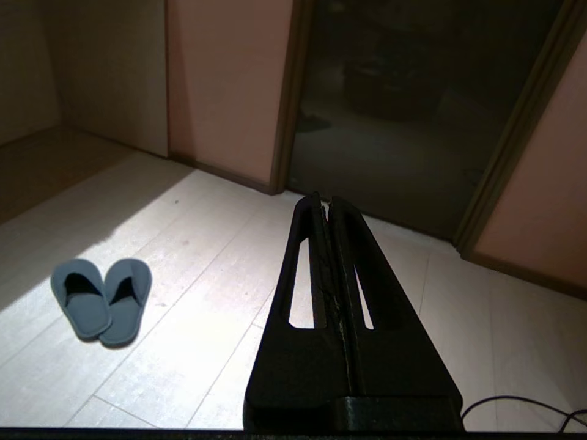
Input: Report the point-to-point distance between the slippers seen at 101,299 and point 527,254. [feet] Format: JSON
Output: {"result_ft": 4}
Input: Estimate how far point 73,79 lies from point 428,157 in the physical scene. [feet] Format: JSON
Output: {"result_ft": 4}
Input: Given the slippers seen at 101,299 and point 428,157, return the one farther from the camera. Format: JSON
Output: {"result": "point 428,157"}
Input: Taking point 527,254 as the reference, how far behind it is point 73,79 in depth in feet? Format: JSON
Output: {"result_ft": 1}
